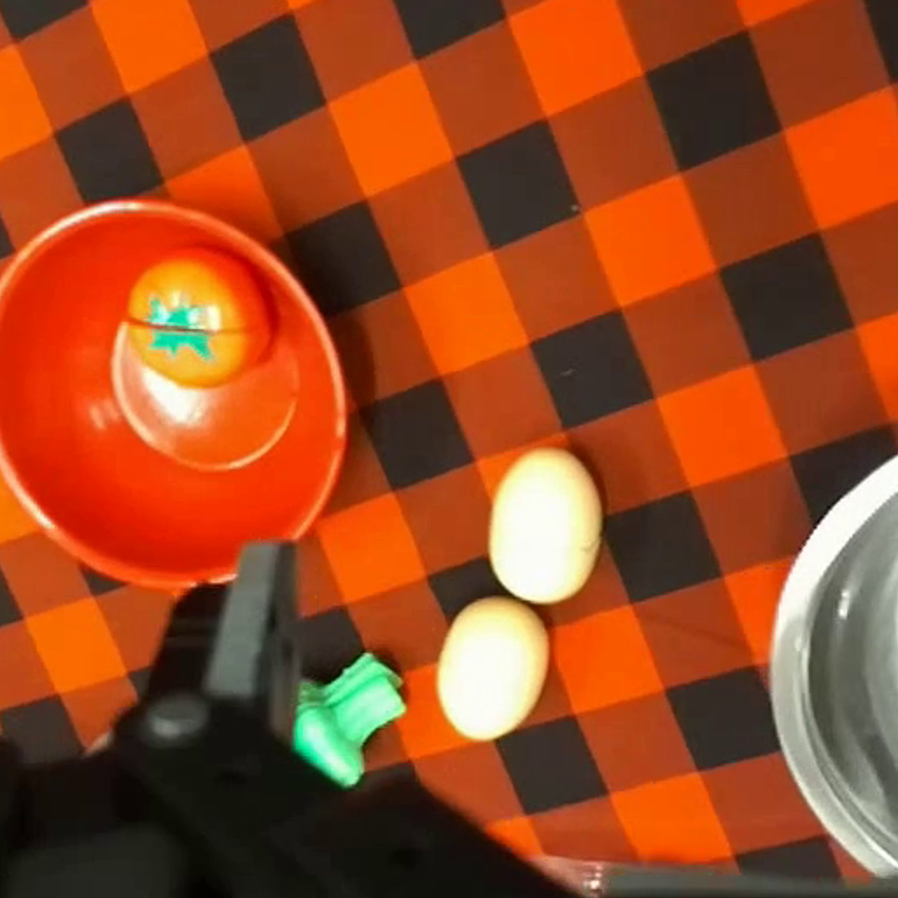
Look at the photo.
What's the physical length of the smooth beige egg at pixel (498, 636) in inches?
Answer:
close to 2.5 inches
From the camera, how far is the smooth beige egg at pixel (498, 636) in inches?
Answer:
I'd say 21.0 inches.
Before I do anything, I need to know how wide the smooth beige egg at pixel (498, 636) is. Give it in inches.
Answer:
I'd estimate 1.7 inches.
